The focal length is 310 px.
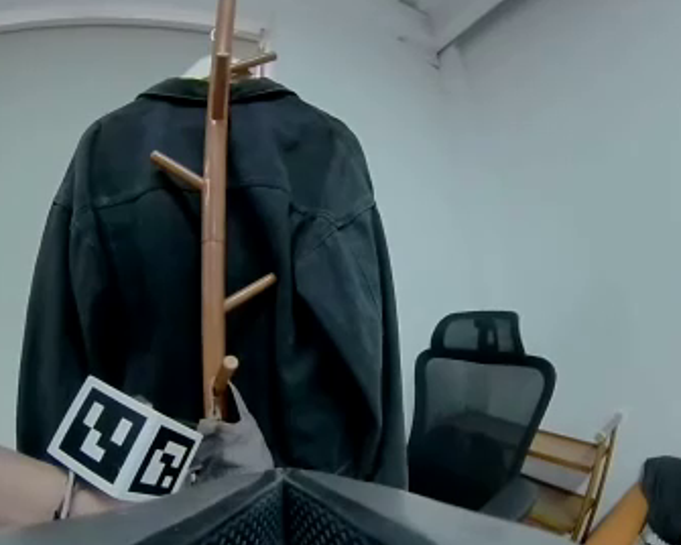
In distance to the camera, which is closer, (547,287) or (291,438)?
(291,438)

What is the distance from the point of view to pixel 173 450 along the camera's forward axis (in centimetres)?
17.9

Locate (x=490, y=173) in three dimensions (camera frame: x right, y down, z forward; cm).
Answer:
(82.8, -55.3, 166.3)

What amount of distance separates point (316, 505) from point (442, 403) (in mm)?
1175

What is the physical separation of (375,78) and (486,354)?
4.830ft

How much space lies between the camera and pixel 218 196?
405mm

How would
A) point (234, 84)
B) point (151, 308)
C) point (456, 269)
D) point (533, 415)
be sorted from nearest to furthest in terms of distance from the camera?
point (151, 308), point (234, 84), point (533, 415), point (456, 269)

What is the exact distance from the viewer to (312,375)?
40.7 cm

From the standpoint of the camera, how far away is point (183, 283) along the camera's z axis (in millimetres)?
399

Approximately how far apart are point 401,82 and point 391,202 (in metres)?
0.787

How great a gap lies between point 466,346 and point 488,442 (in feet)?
1.139

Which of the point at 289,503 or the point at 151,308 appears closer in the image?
the point at 289,503

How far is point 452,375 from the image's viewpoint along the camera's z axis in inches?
43.73

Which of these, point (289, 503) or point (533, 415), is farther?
point (533, 415)

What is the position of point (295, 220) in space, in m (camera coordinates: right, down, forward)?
(-0.062, -0.075, 0.439)

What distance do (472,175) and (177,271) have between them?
1.780 m

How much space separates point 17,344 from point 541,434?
224.8cm

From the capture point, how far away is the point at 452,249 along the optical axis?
166.8cm

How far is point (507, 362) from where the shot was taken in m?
0.982

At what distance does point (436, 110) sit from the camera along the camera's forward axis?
70.69 inches

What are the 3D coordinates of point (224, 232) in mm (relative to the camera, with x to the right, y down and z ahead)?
(-157, -58, 406)

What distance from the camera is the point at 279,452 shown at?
413mm

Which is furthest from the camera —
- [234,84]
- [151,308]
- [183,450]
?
[234,84]
